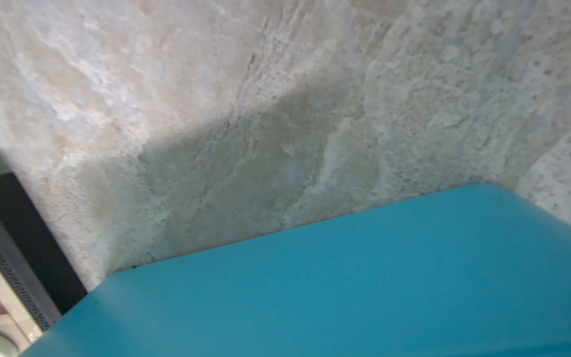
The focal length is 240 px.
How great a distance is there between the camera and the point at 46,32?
8.4 cm

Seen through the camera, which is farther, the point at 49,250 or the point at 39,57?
the point at 49,250

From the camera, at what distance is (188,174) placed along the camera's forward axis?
0.300 ft

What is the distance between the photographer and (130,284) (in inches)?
3.85

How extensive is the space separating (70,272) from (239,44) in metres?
0.120

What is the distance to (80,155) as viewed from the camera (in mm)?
97

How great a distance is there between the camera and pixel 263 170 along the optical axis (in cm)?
8.6

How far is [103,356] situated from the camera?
65 millimetres

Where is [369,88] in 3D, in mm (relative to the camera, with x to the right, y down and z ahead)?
(25, -25, 71)

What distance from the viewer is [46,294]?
4.27 inches

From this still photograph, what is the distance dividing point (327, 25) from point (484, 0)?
0.040m

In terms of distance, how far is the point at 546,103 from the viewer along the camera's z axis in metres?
0.063

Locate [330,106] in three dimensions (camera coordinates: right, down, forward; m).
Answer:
(0.014, -0.021, 0.075)

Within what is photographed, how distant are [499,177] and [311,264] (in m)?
0.065

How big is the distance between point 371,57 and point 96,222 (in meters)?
0.119

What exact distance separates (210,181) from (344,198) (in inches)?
1.91

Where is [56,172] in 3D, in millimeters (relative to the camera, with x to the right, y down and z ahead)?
(-87, -2, 101)

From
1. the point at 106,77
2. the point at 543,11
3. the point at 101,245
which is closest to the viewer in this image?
the point at 543,11

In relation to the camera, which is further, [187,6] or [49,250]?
[49,250]

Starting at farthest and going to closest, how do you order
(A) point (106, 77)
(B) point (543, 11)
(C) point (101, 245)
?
(C) point (101, 245) > (A) point (106, 77) > (B) point (543, 11)

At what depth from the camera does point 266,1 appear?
6.9cm

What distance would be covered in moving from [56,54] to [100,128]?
23 mm
